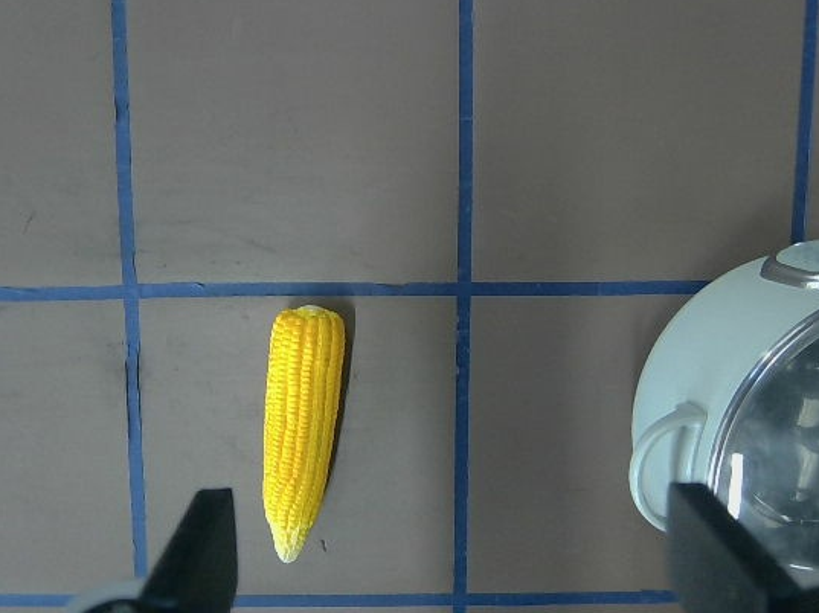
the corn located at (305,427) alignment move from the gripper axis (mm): left by 70, down by 96
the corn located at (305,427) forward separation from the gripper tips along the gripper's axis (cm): 30.8
